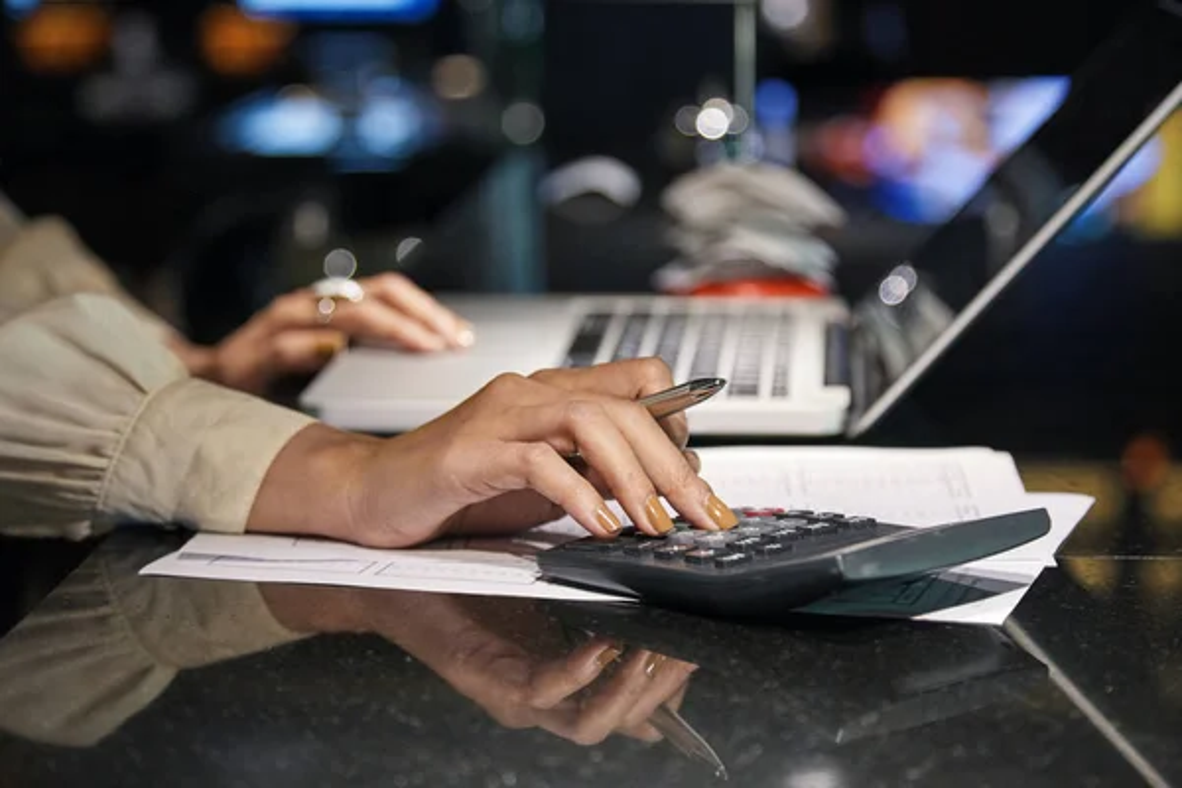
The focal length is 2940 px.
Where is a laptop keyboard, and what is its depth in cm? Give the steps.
Location: (706, 345)
Edges: (576, 333), (846, 359)
Size in pixels = sqrt((846 - 576)^2 + (359 - 333)^2) = 271 px
Real size: about 11.6 cm
Distance = focal length * real size / size in pixels = 2940 * 11.6 / 271 = 125.8 cm
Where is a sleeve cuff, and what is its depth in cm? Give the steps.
Location: (197, 458)
Edges: (99, 503), (310, 416)
Size in pixels = sqrt((310 - 99)^2 + (503 - 416)^2) = 228 px
Real size: about 7.8 cm
Distance = focal length * real size / size in pixels = 2940 * 7.8 / 228 = 100.6 cm
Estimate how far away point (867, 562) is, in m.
0.849
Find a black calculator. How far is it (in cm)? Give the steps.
Location: (775, 560)
Edges: (546, 576), (1047, 528)
Size in pixels = sqrt((1047 - 546)^2 + (576 - 528)^2) = 503 px
Real size: about 14.9 cm
Distance = focal length * real size / size in pixels = 2940 * 14.9 / 503 = 87.1 cm
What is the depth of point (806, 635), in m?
0.868
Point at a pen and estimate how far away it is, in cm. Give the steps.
Location: (676, 398)
Edges: (568, 458), (722, 379)
Size in pixels = sqrt((722 - 568)^2 + (458 - 379)^2) = 173 px
Real size: about 5.5 cm
Distance = focal length * real size / size in pixels = 2940 * 5.5 / 173 = 93.5 cm
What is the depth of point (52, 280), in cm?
137.0
